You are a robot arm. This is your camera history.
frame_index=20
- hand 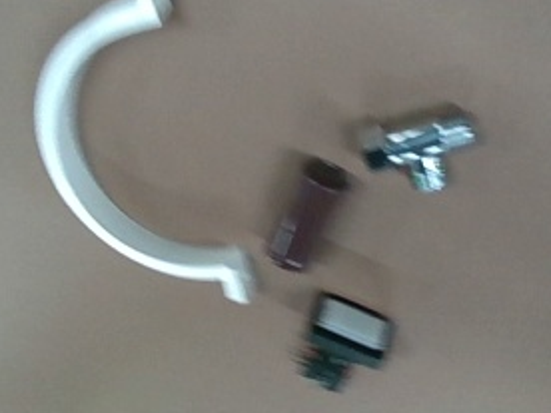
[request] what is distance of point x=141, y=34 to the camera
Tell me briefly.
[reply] Somewhere near 42.8 cm.
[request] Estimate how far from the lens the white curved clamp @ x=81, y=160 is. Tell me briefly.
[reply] The camera is 47.0 cm from the white curved clamp @ x=81, y=160.
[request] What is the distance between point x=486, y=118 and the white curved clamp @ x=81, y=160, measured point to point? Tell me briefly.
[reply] Around 23.7 cm.
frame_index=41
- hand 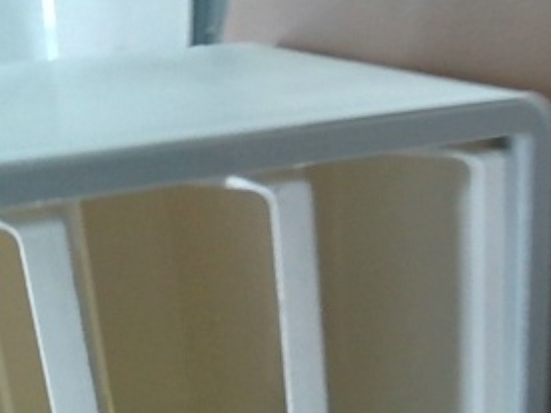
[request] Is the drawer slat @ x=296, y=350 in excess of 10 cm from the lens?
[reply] Yes
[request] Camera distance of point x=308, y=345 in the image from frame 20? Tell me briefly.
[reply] It's about 50.6 cm away.
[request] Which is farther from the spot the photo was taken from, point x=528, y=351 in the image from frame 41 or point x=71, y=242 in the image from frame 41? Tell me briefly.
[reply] The more distant is point x=528, y=351 in the image from frame 41.
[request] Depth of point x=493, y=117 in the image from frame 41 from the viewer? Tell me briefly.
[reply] The depth is 23.4 cm.
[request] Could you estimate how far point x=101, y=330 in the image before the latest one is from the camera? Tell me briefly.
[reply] Estimated at 53.5 cm.
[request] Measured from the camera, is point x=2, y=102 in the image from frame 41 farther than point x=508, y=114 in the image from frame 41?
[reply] Yes
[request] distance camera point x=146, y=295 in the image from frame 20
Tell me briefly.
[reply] It's roughly 51.3 cm from the lens.
